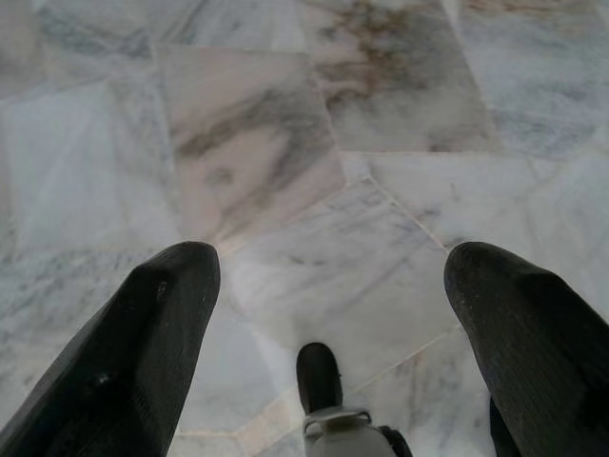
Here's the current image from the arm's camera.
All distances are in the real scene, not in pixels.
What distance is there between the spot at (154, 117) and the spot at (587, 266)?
88.9 cm.
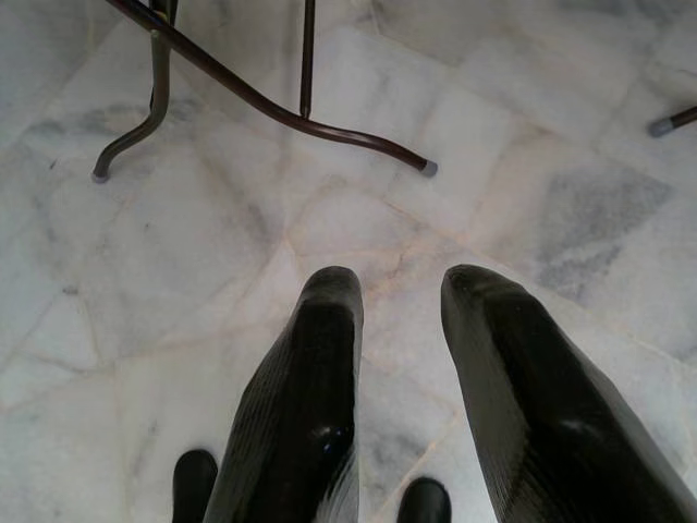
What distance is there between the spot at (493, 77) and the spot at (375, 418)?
65.9 cm.
